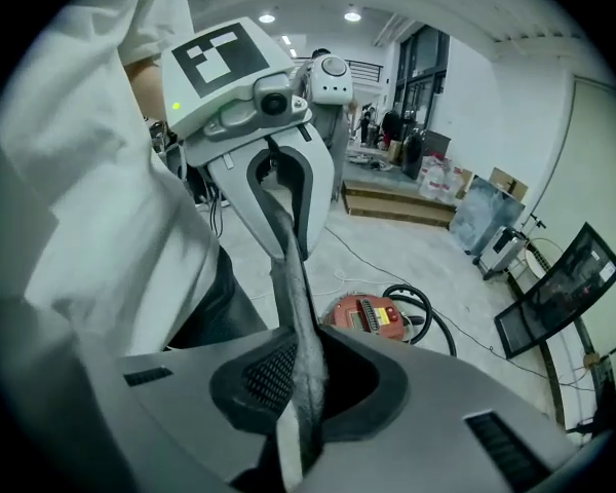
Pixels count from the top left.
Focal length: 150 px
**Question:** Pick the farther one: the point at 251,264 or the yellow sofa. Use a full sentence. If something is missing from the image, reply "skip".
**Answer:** skip

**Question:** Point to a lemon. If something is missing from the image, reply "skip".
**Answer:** skip

**Question:** Locate the black hose with one point. If something is missing from the image, reply "skip".
**Answer:** 425,305

